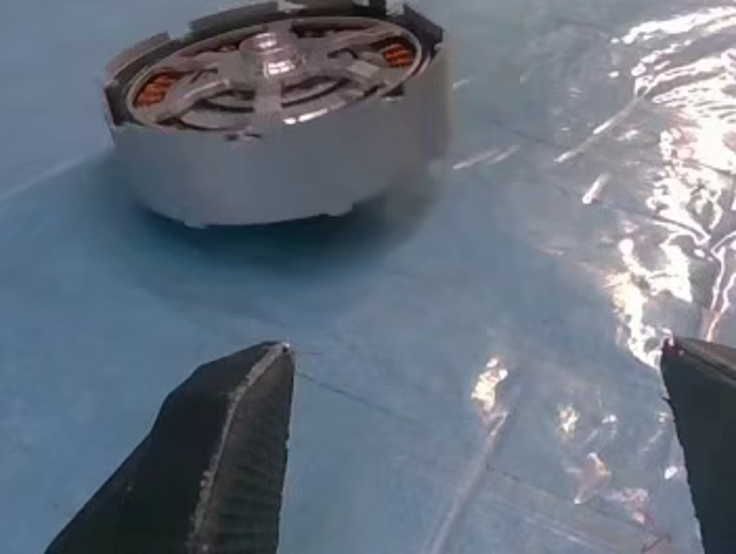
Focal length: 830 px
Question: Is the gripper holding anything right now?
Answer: No, it's open and empty.

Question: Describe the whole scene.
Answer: A round silver part with a spoked top and copper-coloured windings inside sits on a blue surface. Bright reflections shine off wrinkled, clear plastic on the right. Two dark gripper fingers reach in from the bottom of the view.

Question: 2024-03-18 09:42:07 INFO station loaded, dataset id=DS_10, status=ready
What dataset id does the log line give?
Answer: The dataset id is DS_10.

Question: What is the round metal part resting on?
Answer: The round metal part is on a blue surface that looks covered in clear plastic.

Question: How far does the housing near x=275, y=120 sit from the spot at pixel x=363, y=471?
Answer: about 3.1 inches

